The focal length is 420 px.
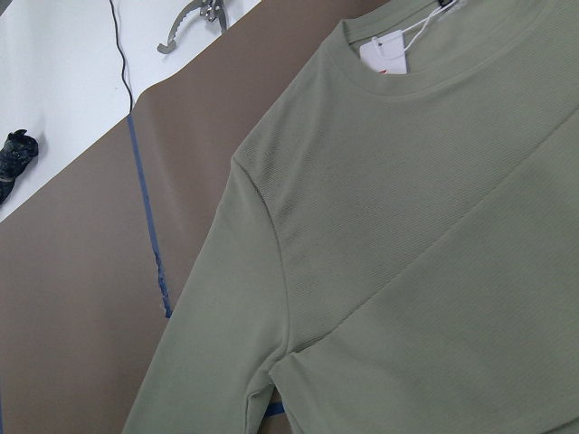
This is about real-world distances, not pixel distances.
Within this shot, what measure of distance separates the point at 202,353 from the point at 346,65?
323 mm

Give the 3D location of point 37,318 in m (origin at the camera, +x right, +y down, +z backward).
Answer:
(-0.376, 0.153, -0.619)

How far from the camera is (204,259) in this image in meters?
0.454

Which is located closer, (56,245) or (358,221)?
(358,221)

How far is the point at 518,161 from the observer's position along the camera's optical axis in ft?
0.993

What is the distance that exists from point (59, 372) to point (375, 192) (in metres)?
0.503

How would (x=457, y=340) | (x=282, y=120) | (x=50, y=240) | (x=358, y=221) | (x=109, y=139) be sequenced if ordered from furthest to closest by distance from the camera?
(x=50, y=240)
(x=109, y=139)
(x=282, y=120)
(x=358, y=221)
(x=457, y=340)

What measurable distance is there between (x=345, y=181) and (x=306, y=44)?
15.2cm

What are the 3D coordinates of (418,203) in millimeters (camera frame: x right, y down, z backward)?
(103, -9, -337)

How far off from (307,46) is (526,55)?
20.0 cm

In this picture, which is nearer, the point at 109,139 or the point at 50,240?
the point at 109,139

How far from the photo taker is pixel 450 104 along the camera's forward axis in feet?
1.096

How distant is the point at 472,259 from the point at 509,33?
175 millimetres

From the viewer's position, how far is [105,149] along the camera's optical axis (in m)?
0.582

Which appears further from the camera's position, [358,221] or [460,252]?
[358,221]

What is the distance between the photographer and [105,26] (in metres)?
0.816

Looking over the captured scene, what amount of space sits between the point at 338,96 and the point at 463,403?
27.4 centimetres

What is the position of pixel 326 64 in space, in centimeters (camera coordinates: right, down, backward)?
(3.4, -14.5, -40.2)

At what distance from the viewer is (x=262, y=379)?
373 mm

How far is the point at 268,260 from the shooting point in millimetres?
408

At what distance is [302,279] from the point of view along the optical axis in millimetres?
384

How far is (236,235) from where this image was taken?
17.10 inches

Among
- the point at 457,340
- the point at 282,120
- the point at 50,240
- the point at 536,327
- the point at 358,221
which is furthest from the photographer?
the point at 50,240
